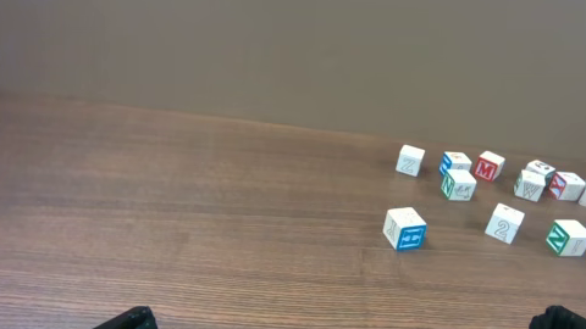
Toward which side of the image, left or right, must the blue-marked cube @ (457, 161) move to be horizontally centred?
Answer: left
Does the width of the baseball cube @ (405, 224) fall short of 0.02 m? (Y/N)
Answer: N
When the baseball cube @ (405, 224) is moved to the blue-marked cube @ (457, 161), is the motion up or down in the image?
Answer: up
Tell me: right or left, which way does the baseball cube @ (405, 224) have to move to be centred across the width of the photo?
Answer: left
